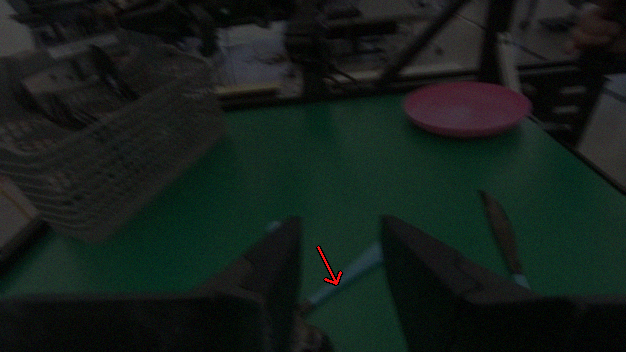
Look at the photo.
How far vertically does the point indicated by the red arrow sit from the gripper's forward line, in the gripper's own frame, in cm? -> 14.2 cm down
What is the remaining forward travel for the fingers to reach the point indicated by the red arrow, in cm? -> 15.3 cm
